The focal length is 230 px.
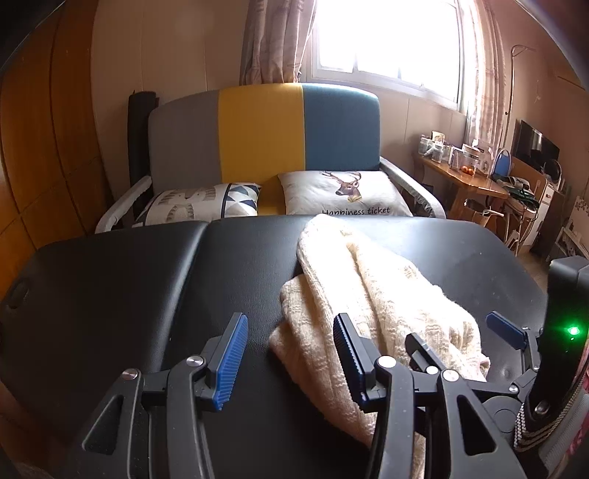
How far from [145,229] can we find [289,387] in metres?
0.50

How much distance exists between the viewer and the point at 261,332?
0.989 feet

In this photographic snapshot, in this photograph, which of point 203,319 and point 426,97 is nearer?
point 203,319

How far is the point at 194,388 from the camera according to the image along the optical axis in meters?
0.07

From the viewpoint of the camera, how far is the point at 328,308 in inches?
9.19

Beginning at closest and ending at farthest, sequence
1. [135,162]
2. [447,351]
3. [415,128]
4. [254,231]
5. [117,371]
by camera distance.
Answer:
1. [447,351]
2. [117,371]
3. [254,231]
4. [135,162]
5. [415,128]

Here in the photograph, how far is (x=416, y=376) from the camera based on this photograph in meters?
0.07

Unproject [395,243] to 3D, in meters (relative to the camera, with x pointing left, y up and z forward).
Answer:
(-0.228, 0.029, 0.454)

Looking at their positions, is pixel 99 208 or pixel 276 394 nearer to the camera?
pixel 276 394

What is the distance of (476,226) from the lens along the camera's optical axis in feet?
1.77

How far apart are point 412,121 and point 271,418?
155.9cm

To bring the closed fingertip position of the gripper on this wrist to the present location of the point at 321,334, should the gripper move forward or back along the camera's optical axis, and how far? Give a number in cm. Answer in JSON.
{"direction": "forward", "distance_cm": 9.2}

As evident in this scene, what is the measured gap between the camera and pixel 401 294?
251 millimetres

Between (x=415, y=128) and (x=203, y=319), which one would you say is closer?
(x=203, y=319)

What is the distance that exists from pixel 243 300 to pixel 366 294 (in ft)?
0.60

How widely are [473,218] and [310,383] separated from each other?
1282mm

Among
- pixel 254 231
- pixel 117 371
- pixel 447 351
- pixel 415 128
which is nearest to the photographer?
pixel 447 351

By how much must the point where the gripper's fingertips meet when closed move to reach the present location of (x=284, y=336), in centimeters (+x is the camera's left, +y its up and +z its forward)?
(0.6, -6.0, 12.8)

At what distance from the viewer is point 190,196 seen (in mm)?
797

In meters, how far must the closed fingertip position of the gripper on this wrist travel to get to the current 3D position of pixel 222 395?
0.07

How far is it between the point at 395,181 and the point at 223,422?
1.01 metres

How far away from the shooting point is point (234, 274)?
0.39m

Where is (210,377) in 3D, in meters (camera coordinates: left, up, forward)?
(0.030, -0.045, 0.073)

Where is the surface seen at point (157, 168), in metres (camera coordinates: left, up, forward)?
(0.624, 0.413, 0.878)

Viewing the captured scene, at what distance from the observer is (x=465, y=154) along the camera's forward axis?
924mm

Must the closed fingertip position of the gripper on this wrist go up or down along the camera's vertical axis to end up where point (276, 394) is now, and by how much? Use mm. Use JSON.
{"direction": "down", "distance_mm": 128}

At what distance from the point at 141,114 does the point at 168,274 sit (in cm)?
97.3
